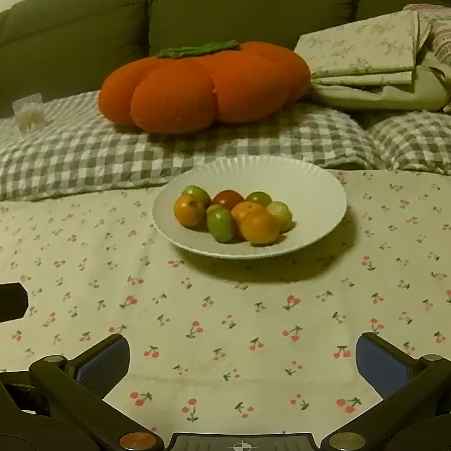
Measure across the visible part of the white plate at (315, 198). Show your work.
True span ≈ 20.9 cm
Edges: (153, 207), (346, 207)
Span in pixels = 346 - 153 = 193 px
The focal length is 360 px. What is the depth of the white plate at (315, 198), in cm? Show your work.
Distance = focal length · true span / span in pixels = 360 · 20.9 / 193 = 39.0 cm
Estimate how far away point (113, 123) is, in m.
0.57
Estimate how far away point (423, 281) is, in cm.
31.6
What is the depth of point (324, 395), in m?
0.24
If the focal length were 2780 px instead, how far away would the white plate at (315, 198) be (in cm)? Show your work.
Distance = focal length · true span / span in pixels = 2780 · 20.9 / 193 = 301.0 cm
